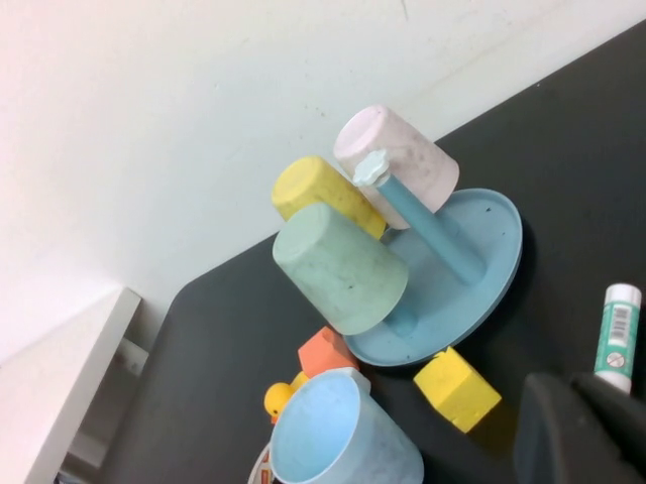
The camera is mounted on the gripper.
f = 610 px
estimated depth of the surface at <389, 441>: 372 mm
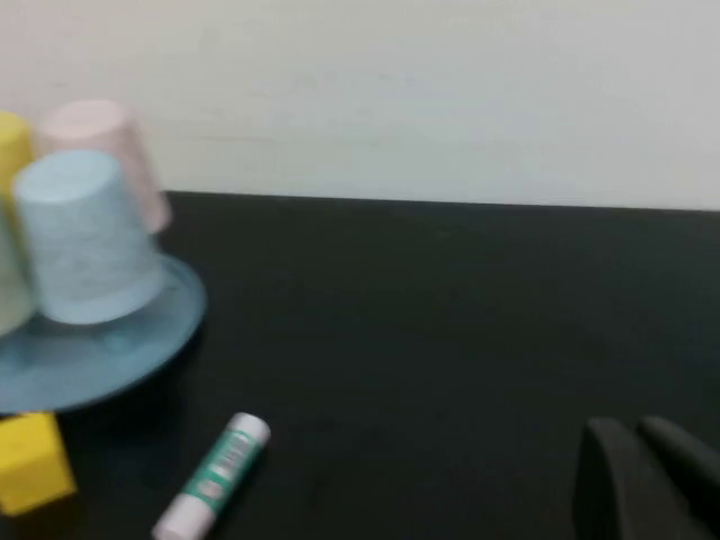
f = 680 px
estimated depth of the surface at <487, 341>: 460 mm
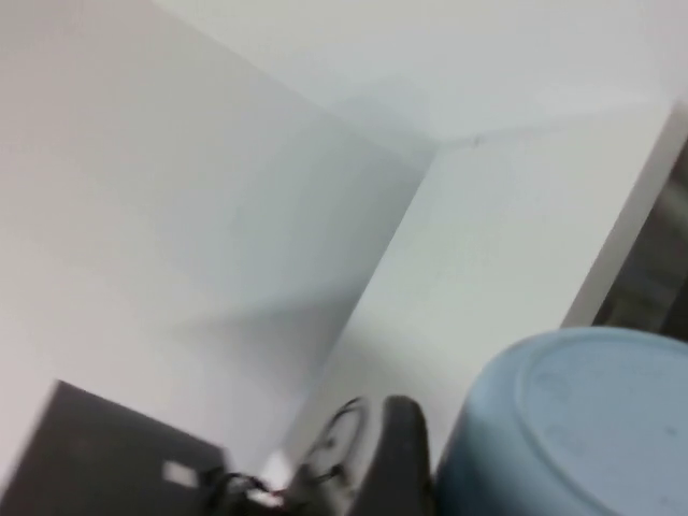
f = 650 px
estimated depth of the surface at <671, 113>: 678 mm
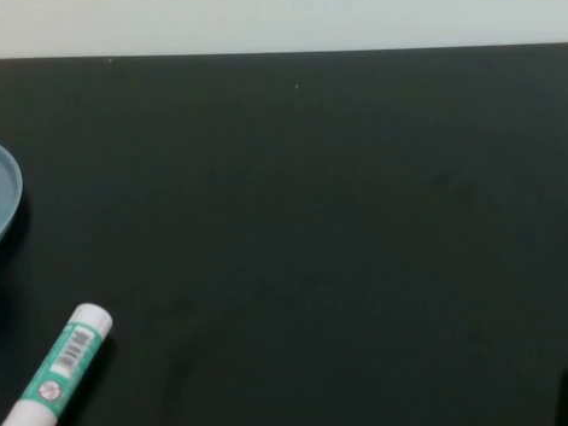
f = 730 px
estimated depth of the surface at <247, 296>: 391 mm
